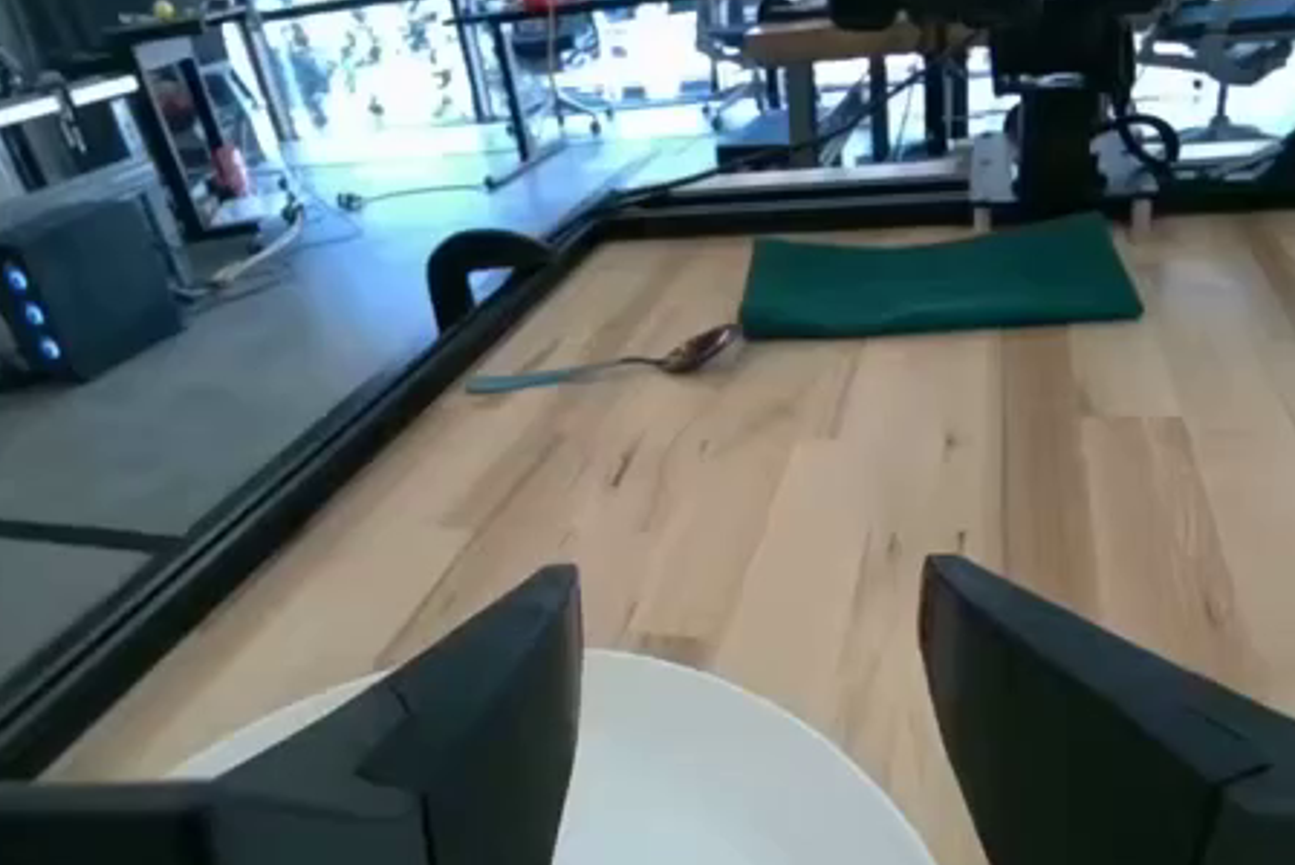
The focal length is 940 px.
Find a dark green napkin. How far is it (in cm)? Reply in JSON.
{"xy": [1039, 273], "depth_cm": 57.5}
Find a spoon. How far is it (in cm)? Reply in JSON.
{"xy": [712, 342], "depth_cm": 55.0}
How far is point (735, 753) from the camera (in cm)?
28.2
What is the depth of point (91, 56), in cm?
368.7
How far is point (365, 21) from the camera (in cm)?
478.2
